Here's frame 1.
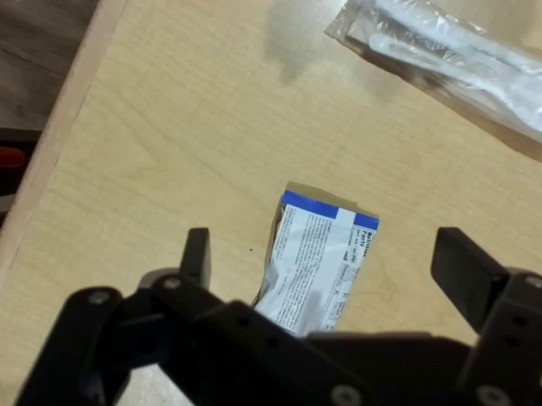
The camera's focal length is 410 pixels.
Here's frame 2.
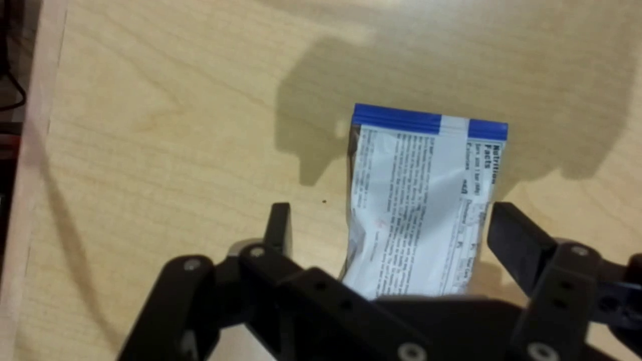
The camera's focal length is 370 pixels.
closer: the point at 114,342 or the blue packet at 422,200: the blue packet at 422,200
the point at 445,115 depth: 18.2 cm
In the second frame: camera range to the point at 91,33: 20.0 cm
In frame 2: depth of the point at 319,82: 18.8 cm
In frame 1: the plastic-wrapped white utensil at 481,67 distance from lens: 28.0 cm
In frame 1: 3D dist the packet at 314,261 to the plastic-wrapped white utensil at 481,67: 17.1 cm
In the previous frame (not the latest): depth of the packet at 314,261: 30.6 cm
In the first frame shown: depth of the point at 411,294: 31.5 cm
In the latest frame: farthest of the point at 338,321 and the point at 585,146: the point at 585,146
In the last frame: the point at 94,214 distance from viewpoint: 21.5 cm
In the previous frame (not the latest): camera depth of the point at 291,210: 30.3 cm
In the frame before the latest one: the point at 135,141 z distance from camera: 30.3 cm
